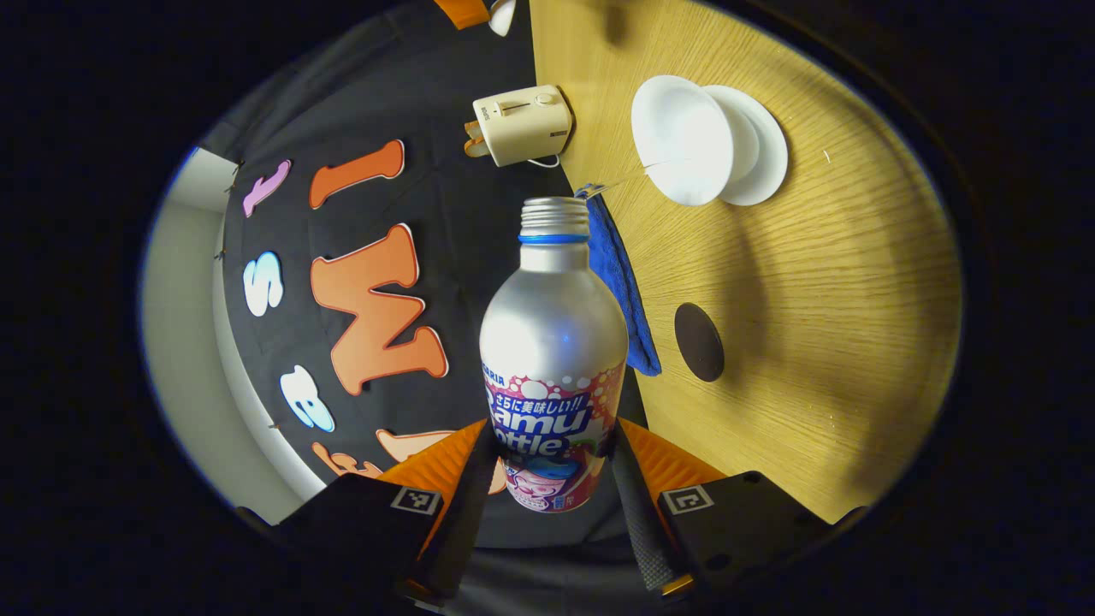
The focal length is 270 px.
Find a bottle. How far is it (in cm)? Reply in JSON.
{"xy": [553, 334], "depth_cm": 8.7}
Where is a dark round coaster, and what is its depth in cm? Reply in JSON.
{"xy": [697, 334], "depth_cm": 26.6}
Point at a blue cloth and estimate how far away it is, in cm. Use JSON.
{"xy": [610, 263], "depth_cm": 38.9}
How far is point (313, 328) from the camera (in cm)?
49.2
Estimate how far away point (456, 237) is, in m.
0.509
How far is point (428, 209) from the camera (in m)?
0.502
